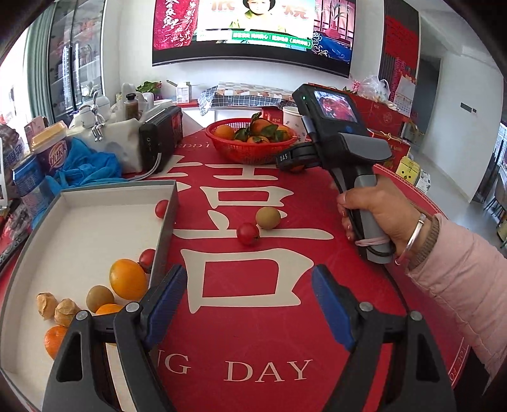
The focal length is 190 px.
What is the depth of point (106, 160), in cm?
24.6
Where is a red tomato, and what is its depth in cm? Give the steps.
Position in the image: (247, 234)
Opposite edges: (240, 241), (256, 225)
Apparent size = sqrt((256 - 240)**2 + (241 - 225)**2) = 23 px
Actual size ~ 2.3 cm
Distance from the camera = focal length * actual size / apparent size = 190 * 2.3 / 23 = 19.0 cm
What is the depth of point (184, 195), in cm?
26.2
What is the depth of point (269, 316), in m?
0.148
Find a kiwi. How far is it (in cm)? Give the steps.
Position in the image: (268, 218)
Opposite edges: (255, 218), (280, 218)
Apparent size = 280 - 255 = 25 px
Actual size ~ 2.8 cm
Distance from the camera = focal length * actual size / apparent size = 190 * 2.8 / 25 = 21.3 cm
